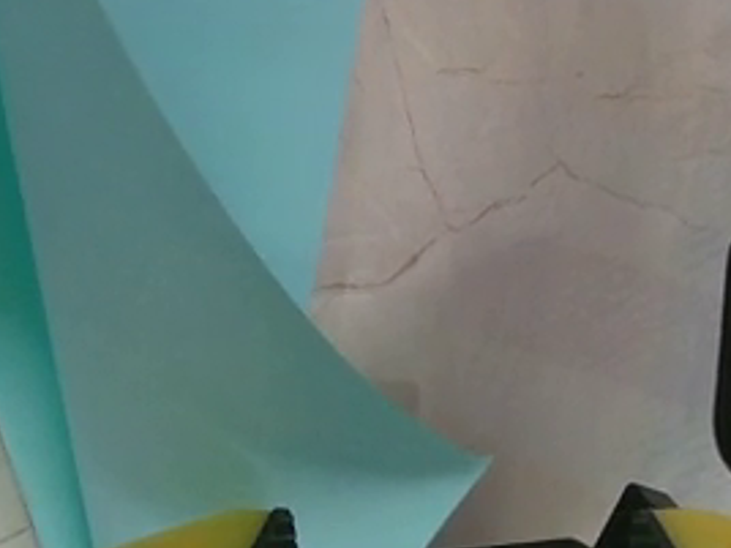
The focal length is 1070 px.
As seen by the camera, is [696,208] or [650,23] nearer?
[650,23]

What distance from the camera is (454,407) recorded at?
7.79 inches

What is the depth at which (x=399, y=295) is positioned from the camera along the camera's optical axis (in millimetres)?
173

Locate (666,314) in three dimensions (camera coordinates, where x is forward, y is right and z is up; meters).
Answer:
(0.269, 0.077, -0.010)

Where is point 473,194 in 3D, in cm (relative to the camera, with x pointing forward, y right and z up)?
(18.2, 1.9, 1.4)

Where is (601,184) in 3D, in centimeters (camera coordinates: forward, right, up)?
(21.8, 4.9, 1.9)

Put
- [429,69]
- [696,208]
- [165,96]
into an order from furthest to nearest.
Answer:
[696,208], [429,69], [165,96]

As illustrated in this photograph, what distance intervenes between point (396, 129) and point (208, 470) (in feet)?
0.200

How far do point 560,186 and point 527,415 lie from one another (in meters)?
0.049

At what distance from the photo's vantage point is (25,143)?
4.29 inches

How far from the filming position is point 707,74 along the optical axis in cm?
24.8

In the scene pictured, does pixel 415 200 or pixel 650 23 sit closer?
pixel 415 200

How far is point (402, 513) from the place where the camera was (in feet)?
0.428

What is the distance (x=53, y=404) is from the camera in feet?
0.412

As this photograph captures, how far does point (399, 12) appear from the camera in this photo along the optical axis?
5.99 inches

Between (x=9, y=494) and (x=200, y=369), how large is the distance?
0.026 m

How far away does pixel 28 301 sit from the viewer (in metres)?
0.118

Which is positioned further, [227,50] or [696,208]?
[696,208]

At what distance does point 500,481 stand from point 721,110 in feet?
0.363

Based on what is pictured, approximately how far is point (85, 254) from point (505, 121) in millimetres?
91

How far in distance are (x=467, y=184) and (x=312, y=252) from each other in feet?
0.126

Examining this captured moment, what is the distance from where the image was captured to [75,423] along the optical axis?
12.4 cm

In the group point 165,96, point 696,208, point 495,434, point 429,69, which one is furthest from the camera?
point 696,208
